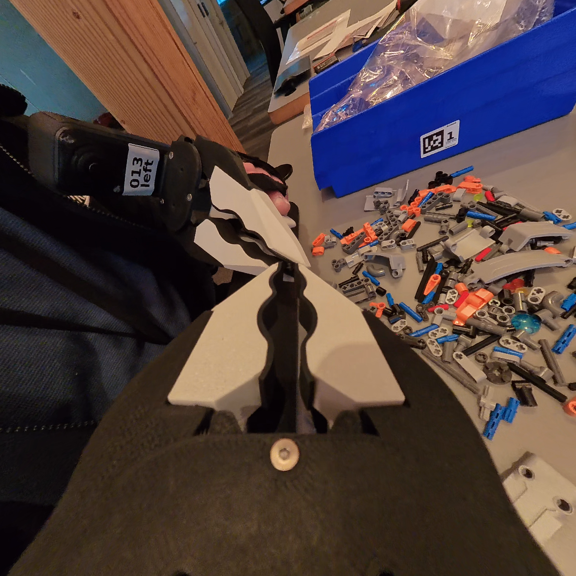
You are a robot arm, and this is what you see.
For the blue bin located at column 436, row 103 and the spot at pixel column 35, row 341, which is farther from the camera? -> the blue bin located at column 436, row 103
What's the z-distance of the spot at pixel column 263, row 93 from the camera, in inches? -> 150.0 inches
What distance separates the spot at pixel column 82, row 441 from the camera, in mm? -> 187 millimeters
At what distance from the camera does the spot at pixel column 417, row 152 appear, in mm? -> 304 millimeters
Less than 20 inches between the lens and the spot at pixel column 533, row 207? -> yes
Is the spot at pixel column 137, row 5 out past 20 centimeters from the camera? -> yes
